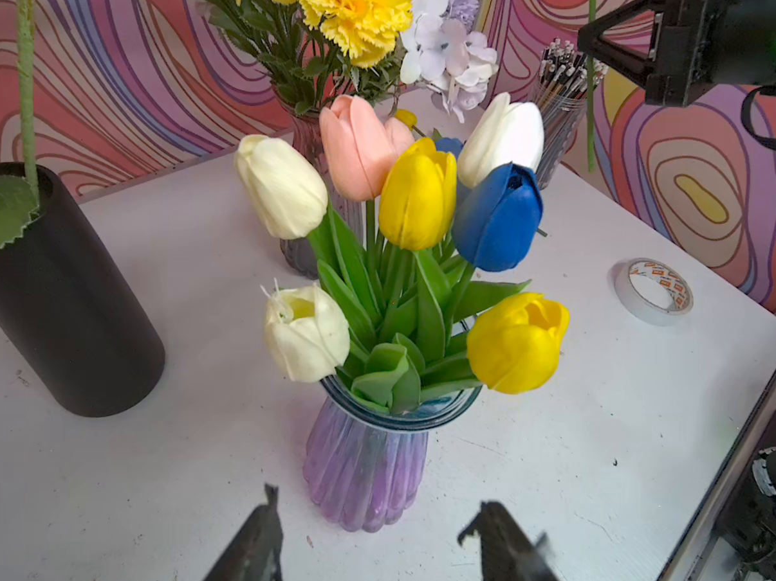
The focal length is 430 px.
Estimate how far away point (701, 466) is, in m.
0.45
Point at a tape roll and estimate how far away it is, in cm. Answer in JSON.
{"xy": [654, 294], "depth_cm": 57.7}
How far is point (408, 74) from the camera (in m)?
0.31
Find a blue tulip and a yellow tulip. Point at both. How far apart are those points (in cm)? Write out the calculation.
Blue tulip: at (496, 223), depth ≈ 16.5 cm
Yellow tulip: at (517, 333), depth ≈ 15.5 cm
Gap across the image ≈ 3.9 cm
Depth gap = 16.5 − 15.5 = 1.0 cm
Distance = √(gap across the image² + depth gap²) = √(3.9² + 1.0²) = 4.0 cm
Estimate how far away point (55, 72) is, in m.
0.49
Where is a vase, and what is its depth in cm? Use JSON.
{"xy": [49, 285], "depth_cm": 29.0}
